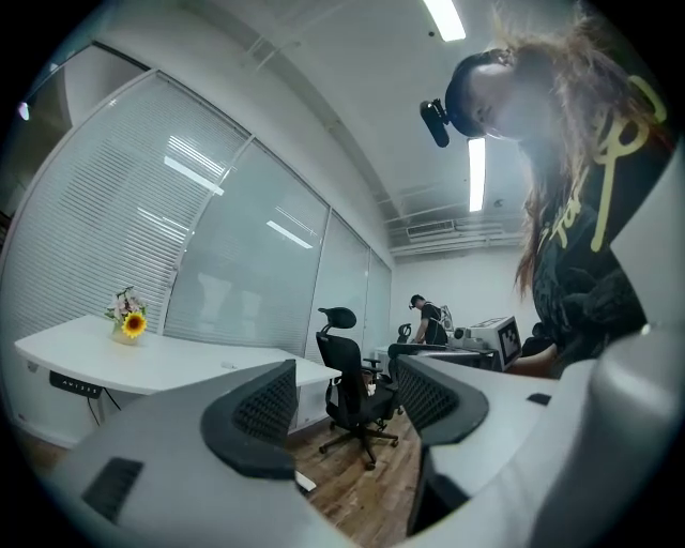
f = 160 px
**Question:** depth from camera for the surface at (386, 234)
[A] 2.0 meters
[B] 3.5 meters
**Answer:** [B]

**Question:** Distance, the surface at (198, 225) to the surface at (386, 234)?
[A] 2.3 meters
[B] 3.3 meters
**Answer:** [B]

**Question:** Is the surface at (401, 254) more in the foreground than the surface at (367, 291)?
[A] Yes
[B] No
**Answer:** [B]

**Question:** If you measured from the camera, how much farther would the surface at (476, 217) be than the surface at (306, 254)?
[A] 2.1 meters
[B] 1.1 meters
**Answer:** [B]

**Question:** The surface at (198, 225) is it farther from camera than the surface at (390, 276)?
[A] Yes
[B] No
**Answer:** [B]

